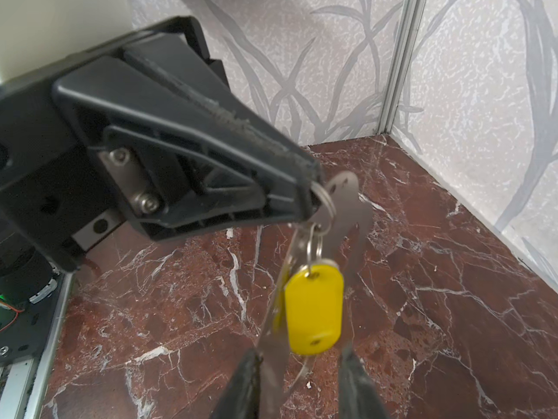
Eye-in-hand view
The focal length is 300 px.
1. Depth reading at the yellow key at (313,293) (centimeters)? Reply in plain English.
In camera coordinates, the yellow key at (313,293) has a depth of 10.3 cm.
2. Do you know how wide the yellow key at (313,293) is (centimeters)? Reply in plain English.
From the image, the width of the yellow key at (313,293) is estimated at 2.1 cm.
